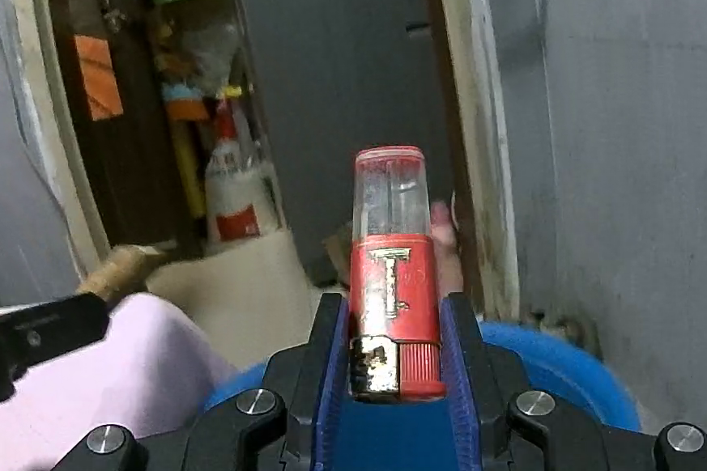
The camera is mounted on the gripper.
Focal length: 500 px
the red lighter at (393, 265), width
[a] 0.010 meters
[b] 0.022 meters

b

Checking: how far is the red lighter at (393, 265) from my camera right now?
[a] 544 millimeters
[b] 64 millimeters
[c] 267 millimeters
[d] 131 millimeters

d

